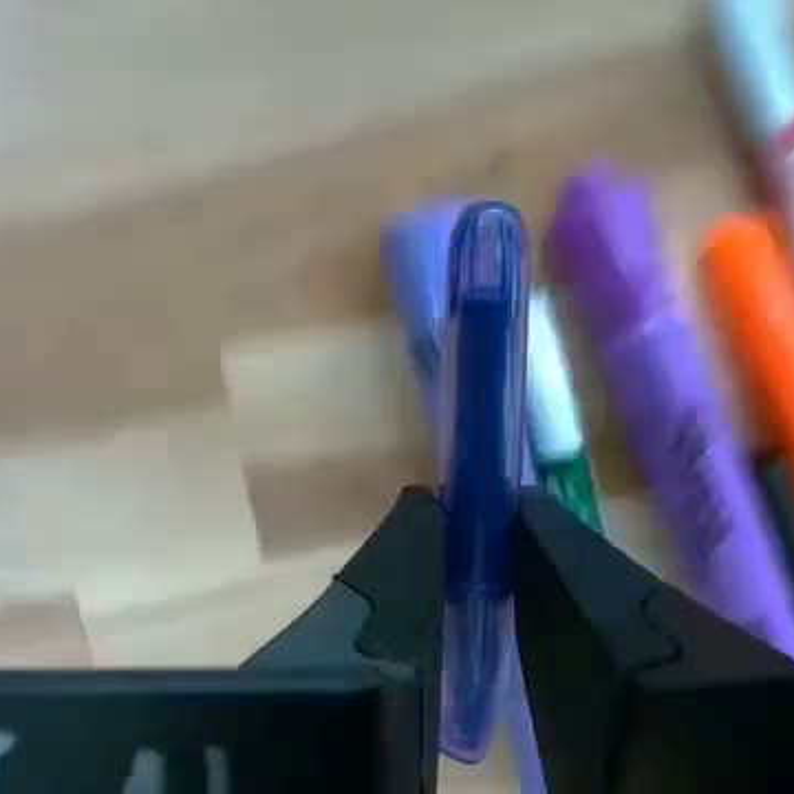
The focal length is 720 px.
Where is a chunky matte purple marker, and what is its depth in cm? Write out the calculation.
Pixel: (664, 398)
Endpoints: (627, 448), (732, 407)
Span in the image = sqrt((732 - 627)**2 + (448 - 407)**2) = 113 px
Actual span ~ 2.1 cm
Depth = focal length * actual span / span in the image = 720 * 2.1 / 113 = 13.4 cm
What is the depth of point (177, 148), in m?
0.13
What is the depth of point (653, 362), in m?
0.13
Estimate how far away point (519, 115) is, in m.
0.13
